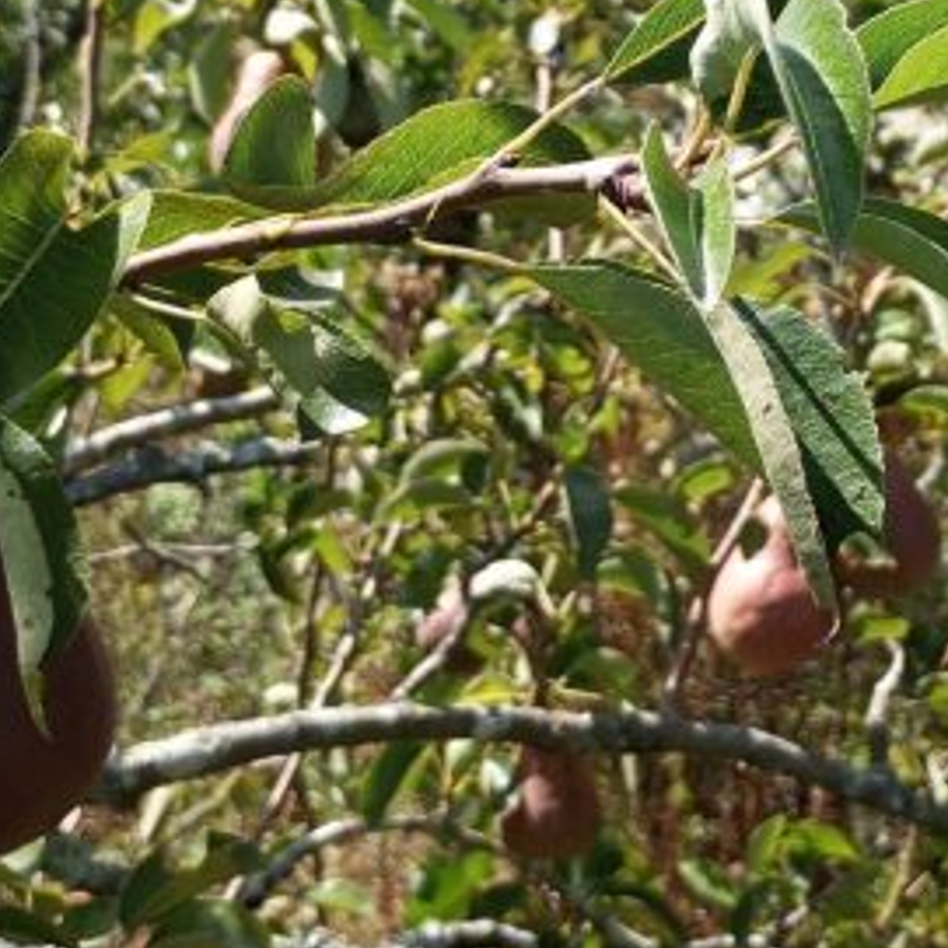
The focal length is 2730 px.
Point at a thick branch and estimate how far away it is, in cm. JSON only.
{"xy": [533, 732], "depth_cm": 86.5}
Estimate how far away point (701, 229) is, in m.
0.462
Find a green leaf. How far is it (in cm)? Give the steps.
Pixel: (746, 386)
Endpoints: (554, 264), (879, 487)
Size in pixels = √((879 - 554)² + (487 - 264)²) = 394 px
True size ≈ 6.9 cm
Depth = focal length × true size / size in pixels = 2730 × 6.9 / 394 = 47.8 cm
